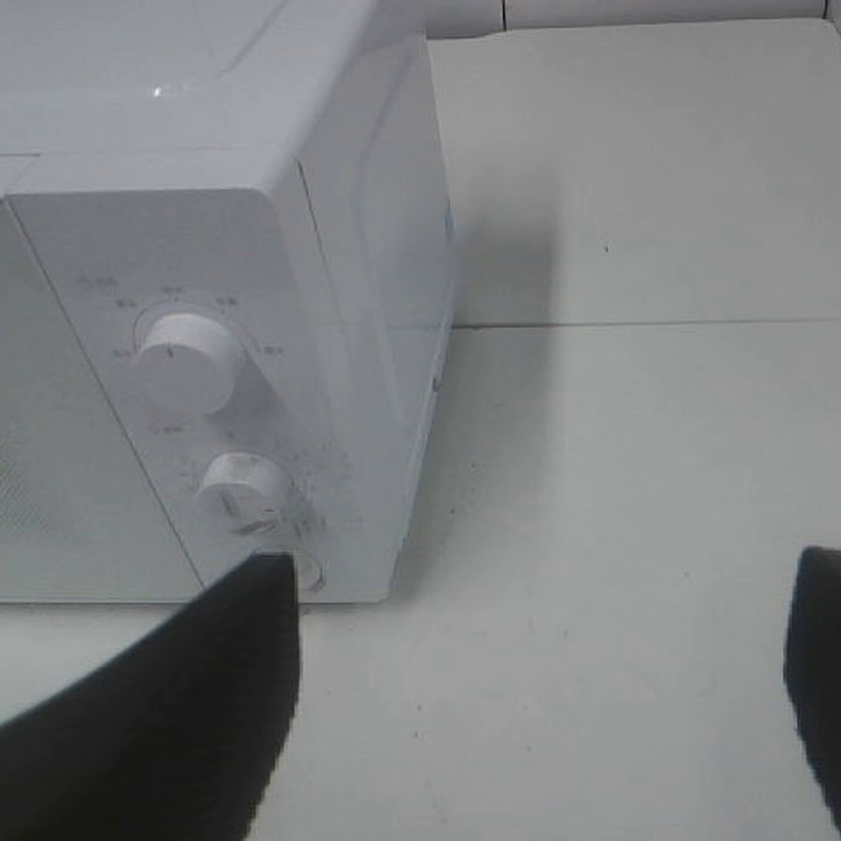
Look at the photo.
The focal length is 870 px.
Prompt: Distance of the round knob seen at (188, 363) from the gripper fingertips? Report lengths in centimeters.
Response: roughly 24.5 cm

